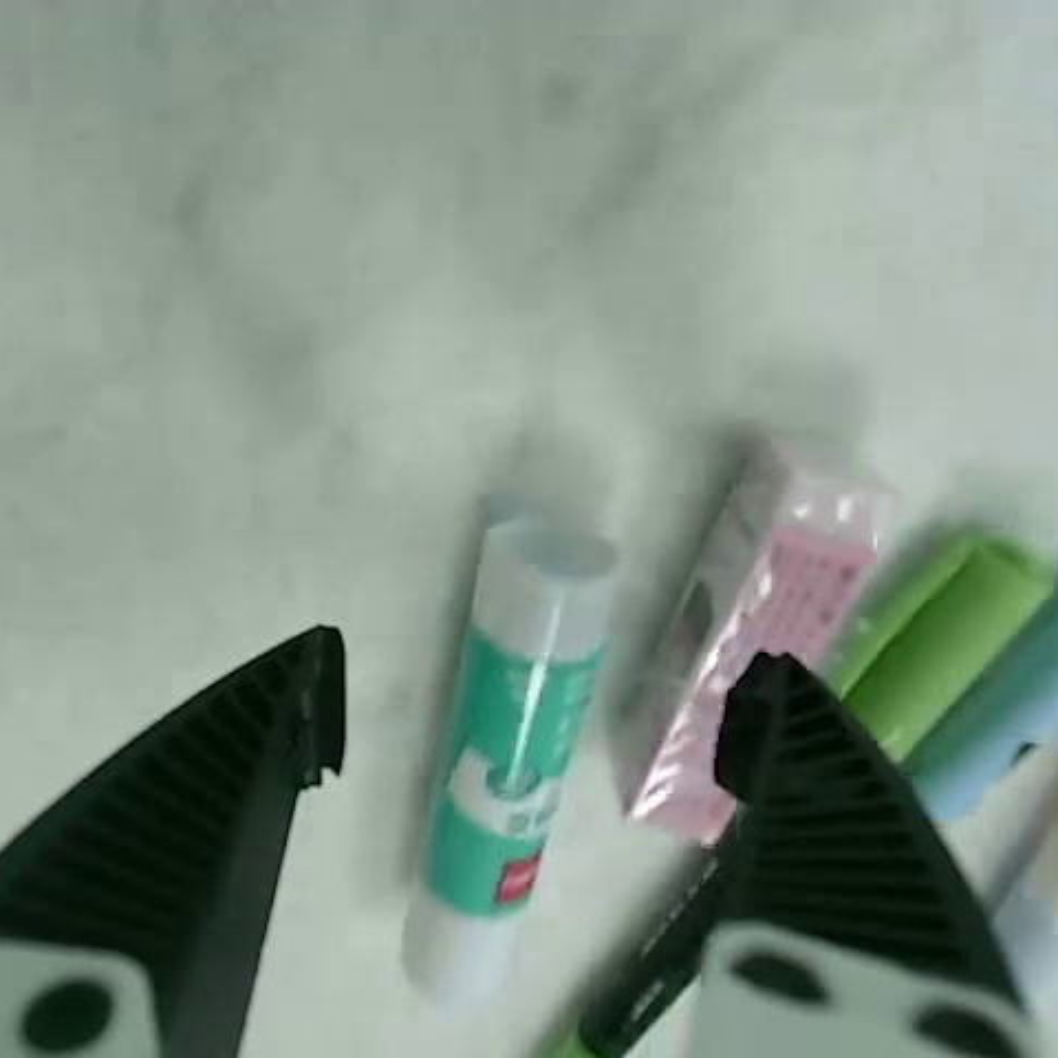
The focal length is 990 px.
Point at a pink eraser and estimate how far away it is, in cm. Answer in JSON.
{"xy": [803, 523], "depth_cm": 13.2}
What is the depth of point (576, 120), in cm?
12.8
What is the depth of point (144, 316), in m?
0.142
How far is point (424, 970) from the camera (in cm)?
16.7
